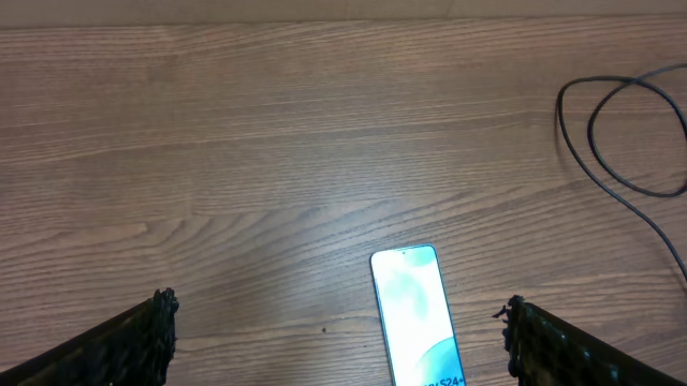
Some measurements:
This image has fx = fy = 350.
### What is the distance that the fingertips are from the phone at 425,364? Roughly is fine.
roughly 31 centimeters

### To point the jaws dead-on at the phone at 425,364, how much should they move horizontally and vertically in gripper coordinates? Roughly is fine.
8 centimeters to the right, 25 centimeters down

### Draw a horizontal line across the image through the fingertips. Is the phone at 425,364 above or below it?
below

